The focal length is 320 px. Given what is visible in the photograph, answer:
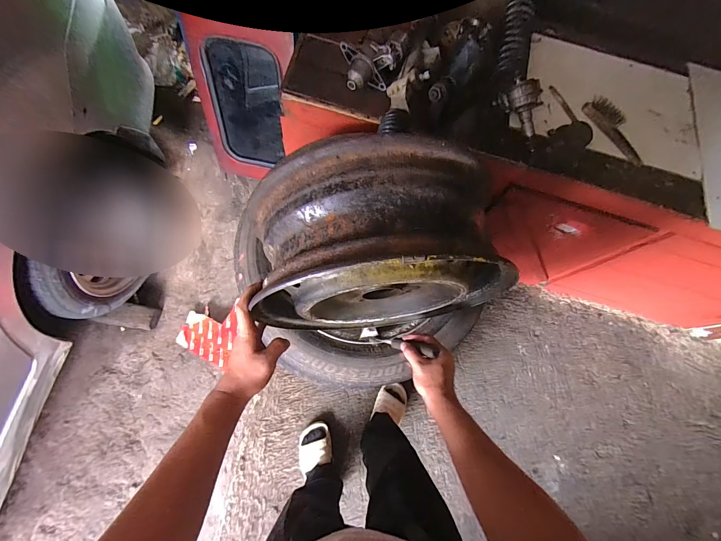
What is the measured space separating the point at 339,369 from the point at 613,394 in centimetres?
131.6

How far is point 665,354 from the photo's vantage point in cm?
136.8

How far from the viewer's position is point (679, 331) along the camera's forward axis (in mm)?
1379

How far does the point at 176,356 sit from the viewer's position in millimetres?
1320

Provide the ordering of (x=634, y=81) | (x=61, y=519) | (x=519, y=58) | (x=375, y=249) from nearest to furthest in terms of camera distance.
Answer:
(x=375, y=249)
(x=519, y=58)
(x=634, y=81)
(x=61, y=519)

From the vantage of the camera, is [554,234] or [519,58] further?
[554,234]

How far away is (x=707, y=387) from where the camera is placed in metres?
1.345

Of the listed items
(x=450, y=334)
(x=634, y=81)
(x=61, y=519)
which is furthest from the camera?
(x=61, y=519)

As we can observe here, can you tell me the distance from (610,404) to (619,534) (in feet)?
1.461

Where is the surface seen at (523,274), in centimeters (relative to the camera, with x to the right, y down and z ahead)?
(63.8, 1.7, 126.7)

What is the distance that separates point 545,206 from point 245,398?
0.899m

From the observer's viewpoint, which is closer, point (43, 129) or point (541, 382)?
point (43, 129)

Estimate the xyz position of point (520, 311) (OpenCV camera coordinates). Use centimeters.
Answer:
(68.6, 17.3, 138.6)

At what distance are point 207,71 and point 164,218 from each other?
603 mm

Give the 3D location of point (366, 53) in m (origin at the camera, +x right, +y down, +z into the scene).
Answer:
(0.014, -0.510, 0.761)

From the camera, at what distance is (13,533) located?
3.568 feet

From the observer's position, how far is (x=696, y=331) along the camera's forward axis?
136.9cm

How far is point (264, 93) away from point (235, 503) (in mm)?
1429

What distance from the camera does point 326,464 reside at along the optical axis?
1108mm

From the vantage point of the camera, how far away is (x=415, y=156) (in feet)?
1.229

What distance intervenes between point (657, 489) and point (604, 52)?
1.547m

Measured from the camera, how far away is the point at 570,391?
1.315 m

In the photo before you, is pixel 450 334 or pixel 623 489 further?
pixel 623 489
